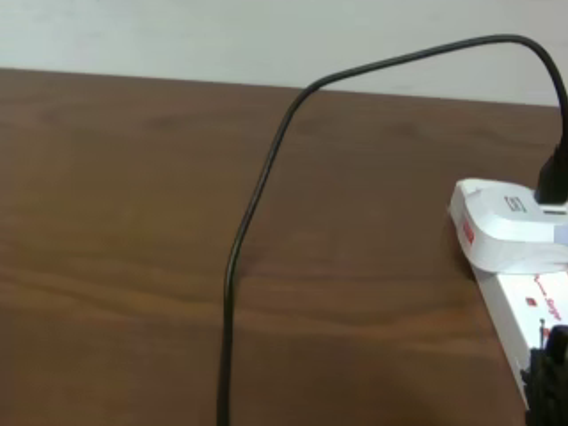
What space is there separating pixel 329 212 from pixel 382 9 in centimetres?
26.0

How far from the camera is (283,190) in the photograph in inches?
16.84

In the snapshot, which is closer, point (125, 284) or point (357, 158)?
point (125, 284)

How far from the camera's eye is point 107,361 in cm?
29.3

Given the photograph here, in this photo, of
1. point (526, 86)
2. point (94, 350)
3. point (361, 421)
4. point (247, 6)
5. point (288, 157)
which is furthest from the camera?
point (526, 86)

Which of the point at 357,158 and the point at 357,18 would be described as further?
the point at 357,18

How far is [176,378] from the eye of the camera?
0.288 m

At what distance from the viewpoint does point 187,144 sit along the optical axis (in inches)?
18.85

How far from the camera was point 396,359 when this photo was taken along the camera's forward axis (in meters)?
0.306

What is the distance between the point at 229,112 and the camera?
1.738ft

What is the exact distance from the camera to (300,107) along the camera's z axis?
1.790ft

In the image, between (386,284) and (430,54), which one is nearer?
(386,284)

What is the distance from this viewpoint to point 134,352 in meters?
0.300

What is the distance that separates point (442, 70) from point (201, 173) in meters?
0.301

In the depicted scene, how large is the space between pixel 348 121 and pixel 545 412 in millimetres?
445

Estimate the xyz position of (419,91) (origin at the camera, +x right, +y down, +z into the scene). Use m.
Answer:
(0.141, -0.128, 0.611)

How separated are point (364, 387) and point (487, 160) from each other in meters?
0.259

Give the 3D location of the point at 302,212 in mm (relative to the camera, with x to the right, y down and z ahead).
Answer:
(12, -1, 408)

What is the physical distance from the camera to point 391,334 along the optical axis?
1.049ft

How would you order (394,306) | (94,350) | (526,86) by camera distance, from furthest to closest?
(526,86) → (394,306) → (94,350)

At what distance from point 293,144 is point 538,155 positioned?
0.202 meters

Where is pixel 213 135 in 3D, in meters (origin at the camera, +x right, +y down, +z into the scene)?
(-0.061, -0.067, 0.492)

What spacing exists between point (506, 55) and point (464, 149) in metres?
0.168
